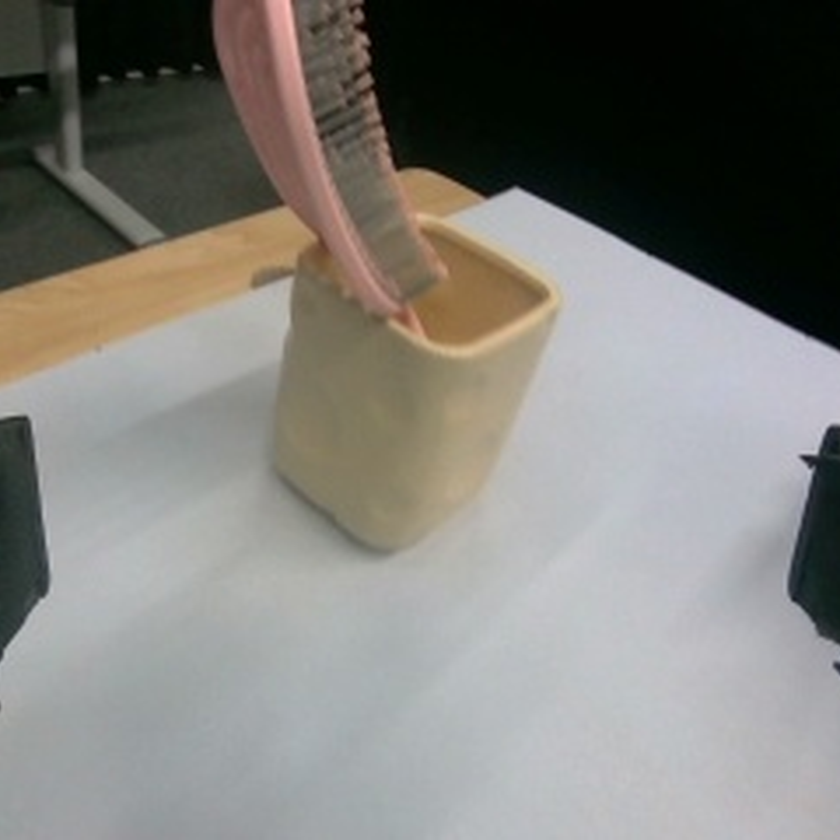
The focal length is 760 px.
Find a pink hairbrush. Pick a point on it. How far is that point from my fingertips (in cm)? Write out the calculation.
Where the fingertips would meet: pixel (410, 471), depth ≈ 11.4 cm
Pink hairbrush: pixel (292, 43), depth ≈ 19.0 cm
Forward = object depth − fingertip depth = 19.0 − 11.4 = 7.6 cm
Right of the fingertips ≈ -2.3 cm
Down from the fingertips ≈ -10.2 cm
Distance = √(forward² + right² + down²) = √(7.6² + (-2.3)² + (-10.2)²) = 12.9 cm
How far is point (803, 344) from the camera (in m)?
0.516
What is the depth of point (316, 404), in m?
0.295
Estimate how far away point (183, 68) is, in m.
2.327
